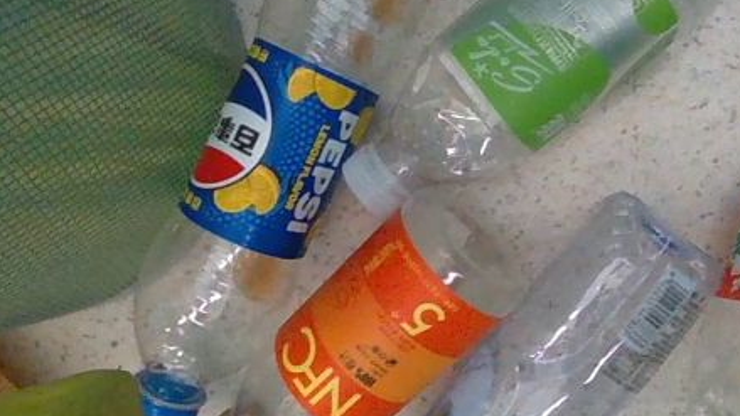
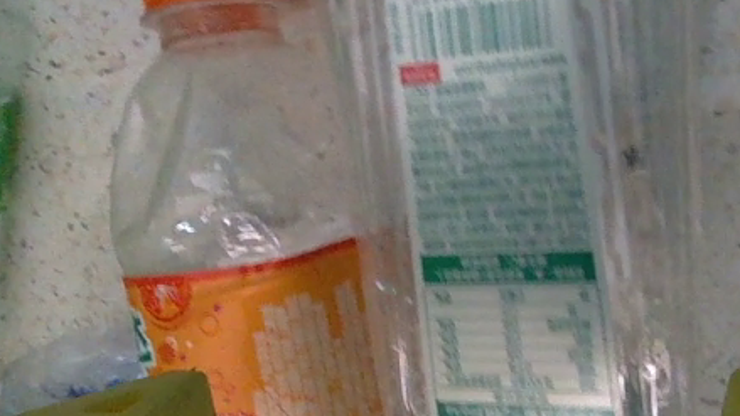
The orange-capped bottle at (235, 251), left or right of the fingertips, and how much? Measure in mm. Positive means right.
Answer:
-43
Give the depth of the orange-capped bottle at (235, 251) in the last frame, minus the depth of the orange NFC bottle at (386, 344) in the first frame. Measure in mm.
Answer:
-109
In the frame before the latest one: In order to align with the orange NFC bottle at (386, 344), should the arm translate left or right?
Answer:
left
